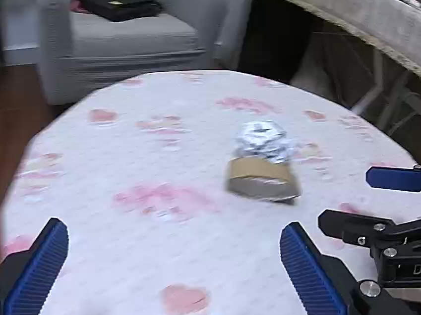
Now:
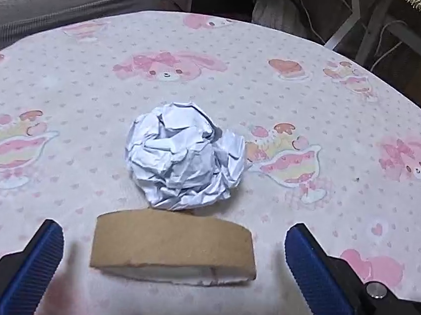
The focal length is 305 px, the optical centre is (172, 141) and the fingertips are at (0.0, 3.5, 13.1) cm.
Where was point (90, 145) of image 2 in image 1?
[213, 138]
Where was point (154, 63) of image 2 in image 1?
[239, 103]
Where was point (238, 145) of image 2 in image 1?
[291, 144]
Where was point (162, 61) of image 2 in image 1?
[243, 103]
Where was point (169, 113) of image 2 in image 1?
[260, 123]
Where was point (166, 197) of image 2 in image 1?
[259, 158]
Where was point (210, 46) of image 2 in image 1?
[270, 98]
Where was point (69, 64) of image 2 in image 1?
[188, 95]
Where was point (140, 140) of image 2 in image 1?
[246, 133]
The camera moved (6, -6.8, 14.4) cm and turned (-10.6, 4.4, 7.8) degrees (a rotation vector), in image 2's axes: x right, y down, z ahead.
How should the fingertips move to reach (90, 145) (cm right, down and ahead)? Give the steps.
In image 1: (213, 138)
Lens distortion: small
Corrected for the turn = (213, 138) rotated by (10.6, -4.4, -7.8) degrees = (185, 77)
Disparity in x = 185 − 90 = 95 px
Pixels from centre = 185 − 172 = 13 px
Depth = (focal length × move right − pixels from centre × move ahead) ÷ disparity = (305 × 6 − 13 × 14.4) ÷ 95 = (1830 − 187.2) ÷ 95 = 1642.8 ÷ 95 = 17.3 cm
Right of the camera = (x − centre x) × depth ÷ focal length = (90 − 172) × 17.3 ÷ 305 = -4.7 cm
Down from the camera = (y − centre y) × depth ÷ focal length = (145 − 141) × 17.3 ÷ 305 = 0.2 cm
From the fingertips = (right, down, depth) − fingertips = (-4.7, 0.2, 17.3) − (0.0, 3.5, 13.1) = (-4.7, -3.3, 4.2) cm
If I closed now, would that point be between the fingertips? no
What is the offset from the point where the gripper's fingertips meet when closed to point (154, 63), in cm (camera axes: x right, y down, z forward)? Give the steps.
In image 1: (239, 103)
Lens distortion: too large to triangulate
Estimated depth ≈ 23.0 cm
Right of the camera = (x − centre x) × depth ÷ focal length = (154 − 172) × 23.0 ÷ 305 = -1.4 cm
Down from the camera = (y − centre y) × depth ÷ focal length = (63 − 141) × 23.0 ÷ 305 = -5.9 cm
From the fingertips = (right, down, depth) − fingertips = (-1.4, -5.9, 23.0) − (0.0, 3.5, 13.1) = (-1.4, -9.4, 9.9) cm
If I closed now, would that point be between the fingertips? no
